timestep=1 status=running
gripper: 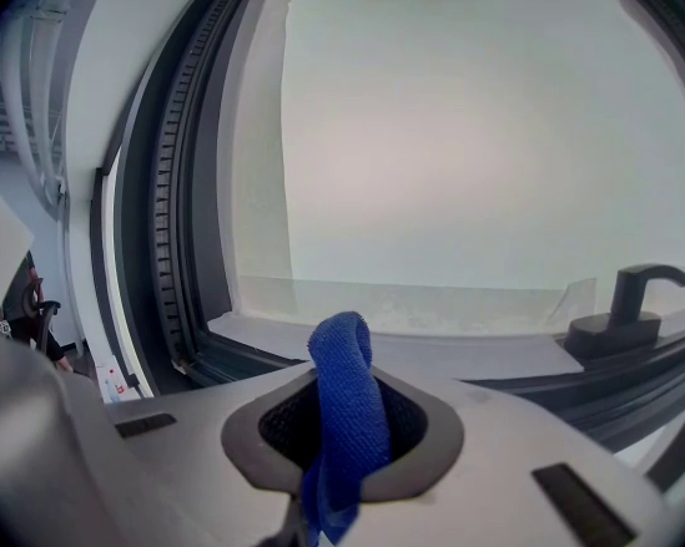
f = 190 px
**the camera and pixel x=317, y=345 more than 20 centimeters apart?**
No.

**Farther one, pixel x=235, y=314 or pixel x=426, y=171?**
pixel x=235, y=314

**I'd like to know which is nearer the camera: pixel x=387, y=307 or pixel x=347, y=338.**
pixel x=347, y=338

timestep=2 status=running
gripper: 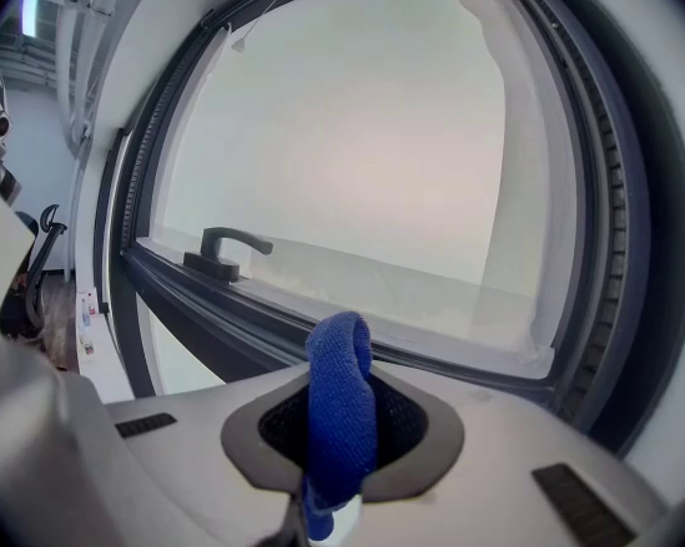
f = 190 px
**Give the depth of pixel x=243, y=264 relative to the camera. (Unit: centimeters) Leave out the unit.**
24.2

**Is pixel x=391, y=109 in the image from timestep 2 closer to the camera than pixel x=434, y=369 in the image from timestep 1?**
No.

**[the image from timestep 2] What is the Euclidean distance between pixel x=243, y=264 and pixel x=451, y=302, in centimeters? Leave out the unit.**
25.2

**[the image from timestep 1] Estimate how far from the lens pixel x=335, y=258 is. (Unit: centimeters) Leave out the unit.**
16.3

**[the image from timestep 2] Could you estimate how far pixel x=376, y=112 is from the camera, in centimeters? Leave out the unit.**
16.1

